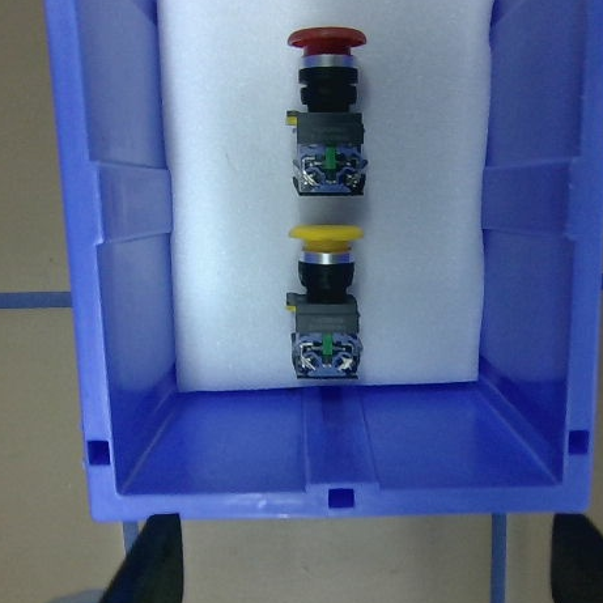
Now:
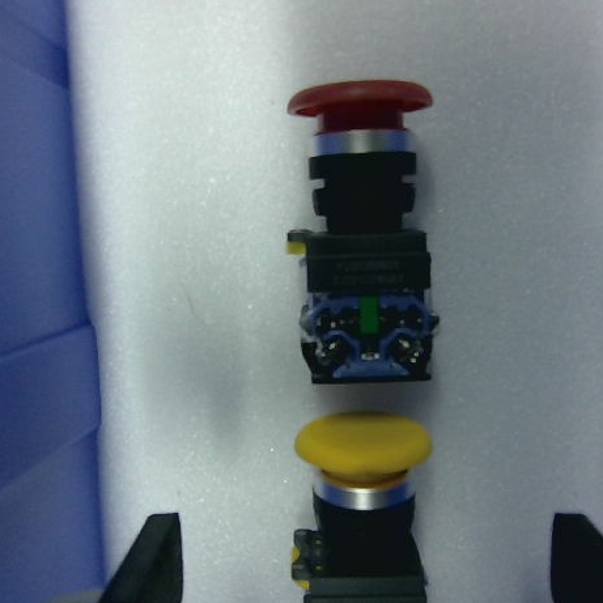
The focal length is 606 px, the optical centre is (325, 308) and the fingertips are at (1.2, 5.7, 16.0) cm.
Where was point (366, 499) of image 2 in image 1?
[327, 258]
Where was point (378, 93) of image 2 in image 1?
[337, 34]
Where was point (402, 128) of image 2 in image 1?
[350, 55]
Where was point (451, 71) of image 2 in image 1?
[380, 23]
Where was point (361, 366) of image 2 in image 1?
[326, 187]
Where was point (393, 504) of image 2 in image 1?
[341, 262]
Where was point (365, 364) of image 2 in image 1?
[328, 185]
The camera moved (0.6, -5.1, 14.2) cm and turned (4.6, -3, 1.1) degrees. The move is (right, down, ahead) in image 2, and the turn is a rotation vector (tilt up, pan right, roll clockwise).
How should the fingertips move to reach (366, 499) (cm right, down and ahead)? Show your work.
Match in image 1: (327, 258)
Lens distortion: small
With the camera's turn undone = (327, 258) rotated by (-4.6, 3, -1.1) degrees = (358, 306)
Shift in y = 306 - 499 = -193 px
Pixels from centre = 306 - 308 = -2 px
Depth = (focal length · move down - pixels from centre · move ahead) / shift = (606 · (-5.1) - (-2) · 14.2) / (-193) = (-3090.6 - (-28.4)) / (-193) = -3062.2 / (-193) = 15.9 cm
Right of the camera = (x - centre x) · depth / focal length = (366 - 325) · 15.9 / 606 = 1.1 cm
Down from the camera = (y - centre y) · depth / focal length = (499 - 308) · 15.9 / 606 = 5.0 cm
From the fingertips = (right, down, depth) - fingertips = (1.1, 5.0, 15.9) - (1.2, 5.7, 16.0) = (-0.1, -0.7, -0.1) cm
Is that point where the fingertips would close? yes
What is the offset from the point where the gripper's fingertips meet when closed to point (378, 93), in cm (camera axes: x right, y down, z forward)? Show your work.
Match in image 1: (337, 34)
Lens distortion: small, but there's too little parallax to triangulate reliably
Estimated depth ≈ 14.6 cm
Right of the camera = (x - centre x) · depth / focal length = (378 - 325) · 14.6 / 606 = 1.3 cm
Down from the camera = (y - centre y) · depth / focal length = (93 - 308) · 14.6 / 606 = -5.2 cm
From the fingertips = (right, down, depth) - fingertips = (1.3, -5.2, 14.6) - (1.2, 5.7, 16.0) = (0.1, -10.9, -1.4) cm
Is that point where the fingertips would close? no
